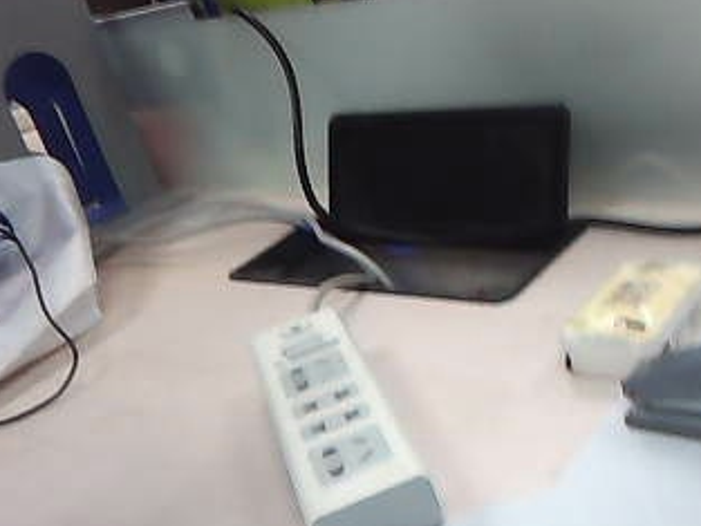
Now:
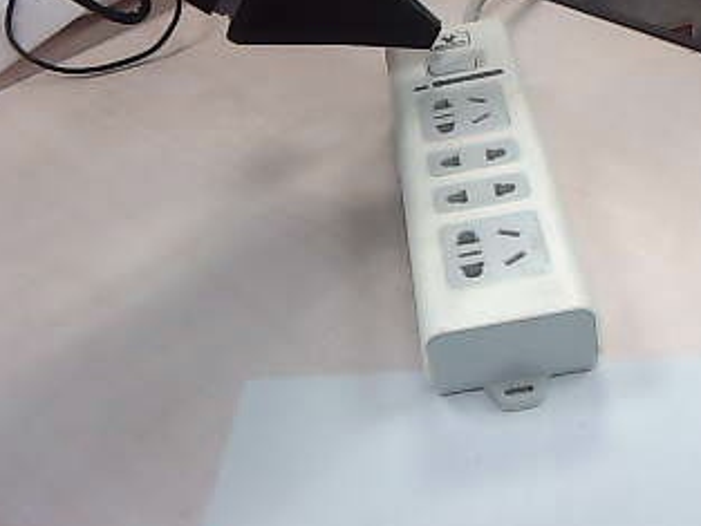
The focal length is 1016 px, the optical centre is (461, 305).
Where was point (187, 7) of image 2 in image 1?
[82, 358]
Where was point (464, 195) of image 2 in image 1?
[323, 426]
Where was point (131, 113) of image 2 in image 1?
[47, 444]
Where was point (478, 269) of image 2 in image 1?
[340, 469]
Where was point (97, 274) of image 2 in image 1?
out of view
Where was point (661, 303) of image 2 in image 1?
[484, 471]
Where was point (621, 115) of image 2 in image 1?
[436, 357]
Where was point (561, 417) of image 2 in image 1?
out of view
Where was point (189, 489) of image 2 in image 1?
out of view
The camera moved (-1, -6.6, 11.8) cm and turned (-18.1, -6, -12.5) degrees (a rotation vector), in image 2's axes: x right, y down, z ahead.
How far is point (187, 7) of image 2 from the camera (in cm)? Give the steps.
Match in image 1: (82, 358)
Lens distortion: small
Corrected for the turn = (82, 358) rotated by (18.1, 6, 12.5) degrees = (218, -38)
Parallax in y = -38 - 7 = -45 px
Pixels from centre = -38 - 305 = -343 px
Depth = (focal length × move down - pixels from centre × move ahead) / parallax = (1016 × (-6.6) - (-343) × 11.8) / (-45) = (-6705.6 - (-4047.4)) / (-45) = -2658.2 / (-45) = 59.1 cm
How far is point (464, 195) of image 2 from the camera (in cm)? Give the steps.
Match in image 1: (323, 426)
Lens distortion: small
Corrected for the turn = (323, 426) rotated by (18.1, 6, 12.5) degrees = (441, 83)
Parallax in y = 83 - 195 = -112 px
Pixels from centre = 83 - 305 = -222 px
Depth = (focal length × move down - pixels from centre × move ahead) / parallax = (1016 × (-6.6) - (-222) × 11.8) / (-112) = (-6705.6 - (-2619.6)) / (-112) = -4086 / (-112) = 36.5 cm
